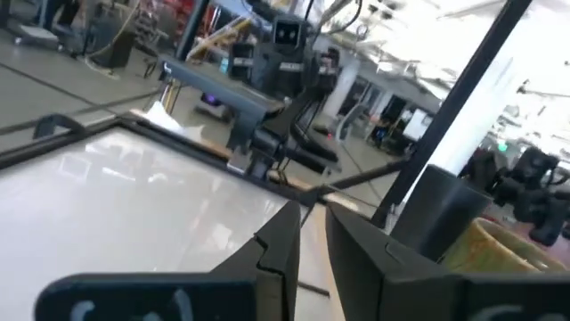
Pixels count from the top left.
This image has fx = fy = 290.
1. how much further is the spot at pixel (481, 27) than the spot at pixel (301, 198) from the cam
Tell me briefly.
Something like 299 cm.
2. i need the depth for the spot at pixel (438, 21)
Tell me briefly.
Somewhere near 390 cm.
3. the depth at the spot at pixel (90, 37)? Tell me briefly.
I'd say 369 cm.
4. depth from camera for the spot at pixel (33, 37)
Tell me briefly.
That's 352 cm.
